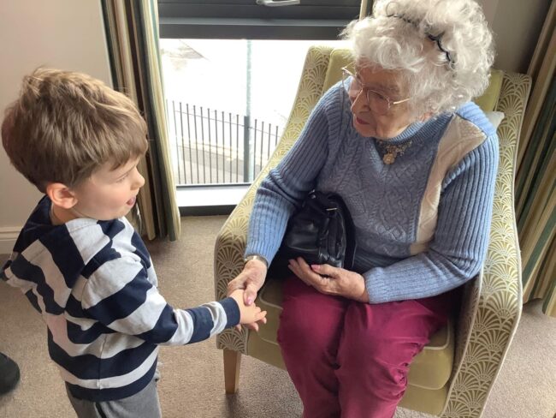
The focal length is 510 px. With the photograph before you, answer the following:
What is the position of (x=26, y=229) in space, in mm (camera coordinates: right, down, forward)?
(-428, 36, 878)

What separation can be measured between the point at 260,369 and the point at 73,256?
986 millimetres

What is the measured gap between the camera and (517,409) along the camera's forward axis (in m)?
1.56

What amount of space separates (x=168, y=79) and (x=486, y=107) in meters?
1.38

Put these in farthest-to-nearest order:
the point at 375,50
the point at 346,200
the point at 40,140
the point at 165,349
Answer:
1. the point at 165,349
2. the point at 346,200
3. the point at 375,50
4. the point at 40,140

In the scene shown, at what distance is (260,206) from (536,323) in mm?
1210

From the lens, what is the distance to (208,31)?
1978 millimetres

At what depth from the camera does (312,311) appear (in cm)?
120

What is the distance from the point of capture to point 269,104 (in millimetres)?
2402

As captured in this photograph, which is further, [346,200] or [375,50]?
[346,200]

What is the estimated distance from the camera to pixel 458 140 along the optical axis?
1.14 meters

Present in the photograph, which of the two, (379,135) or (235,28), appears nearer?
(379,135)

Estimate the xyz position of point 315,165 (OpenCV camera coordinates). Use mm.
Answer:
(95, -110, 1315)

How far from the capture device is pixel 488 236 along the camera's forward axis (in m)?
1.19

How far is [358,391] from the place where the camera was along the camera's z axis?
1.13 metres

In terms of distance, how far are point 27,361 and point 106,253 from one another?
103 cm

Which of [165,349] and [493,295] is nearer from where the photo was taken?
[493,295]

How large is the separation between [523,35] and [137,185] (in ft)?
4.39

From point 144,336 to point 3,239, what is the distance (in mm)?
1427

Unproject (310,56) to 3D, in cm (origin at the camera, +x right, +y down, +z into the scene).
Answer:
(10, -47, 161)

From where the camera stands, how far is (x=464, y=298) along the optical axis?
1234mm

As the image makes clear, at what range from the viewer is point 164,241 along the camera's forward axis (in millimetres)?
2172

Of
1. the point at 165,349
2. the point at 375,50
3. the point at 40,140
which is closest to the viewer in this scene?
the point at 40,140
